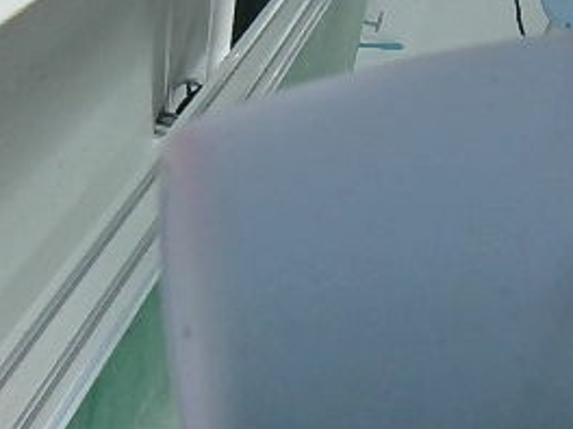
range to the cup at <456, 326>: 12.8 centimeters
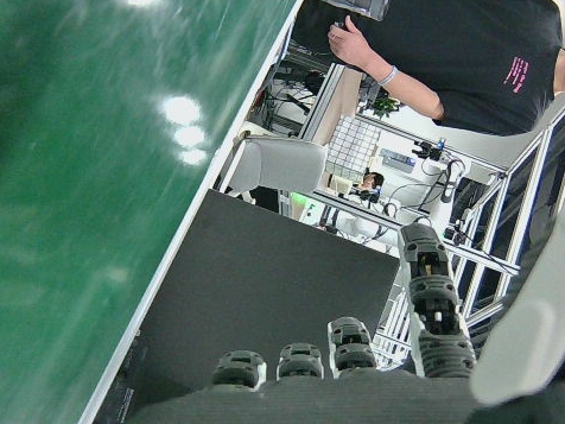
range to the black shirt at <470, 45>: 152.8 centimeters
